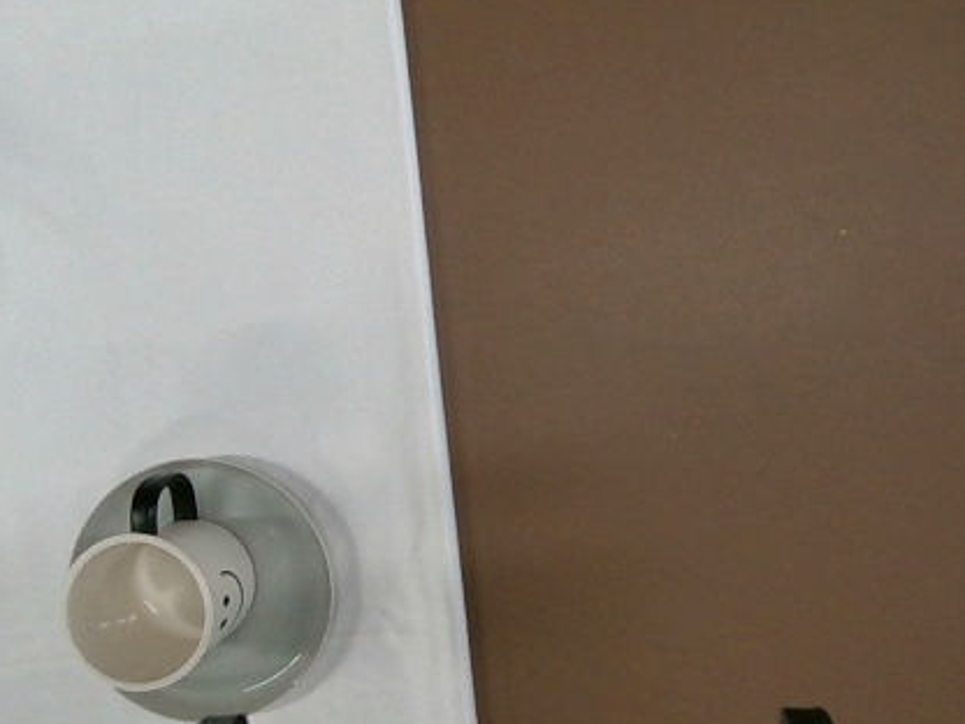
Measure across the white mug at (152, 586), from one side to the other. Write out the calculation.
True size: about 9.8 cm
Edges: (104, 538), (213, 647)
Apparent size = sqrt((213 - 104)^2 + (647 - 538)^2) = 154 px
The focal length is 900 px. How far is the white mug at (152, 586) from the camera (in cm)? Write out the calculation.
Distance = focal length * true size / apparent size = 900 * 9.8 / 154 = 57.3 cm
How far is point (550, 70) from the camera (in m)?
0.603
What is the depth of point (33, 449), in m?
0.624
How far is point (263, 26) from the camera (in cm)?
60.5
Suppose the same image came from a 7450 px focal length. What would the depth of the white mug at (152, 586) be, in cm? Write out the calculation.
Distance = focal length * true size / apparent size = 7450 * 9.8 / 154 = 474.1 cm
